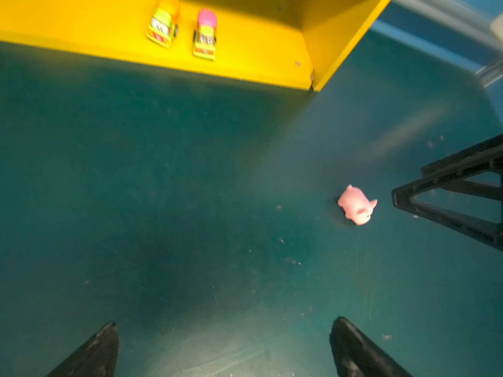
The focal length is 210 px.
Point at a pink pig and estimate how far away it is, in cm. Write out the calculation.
Position in the image: (355, 203)
Endpoints: (348, 218), (363, 194)
Apparent span = √((363 - 348)² + (218 - 194)²) = 28 px
True span ≈ 3.5 cm
Distance from the camera = focal length · true span / apparent span = 210 · 3.5 / 28 = 26.2 cm
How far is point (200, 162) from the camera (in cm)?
24.8
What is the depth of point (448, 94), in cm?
47.6
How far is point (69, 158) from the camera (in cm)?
21.0
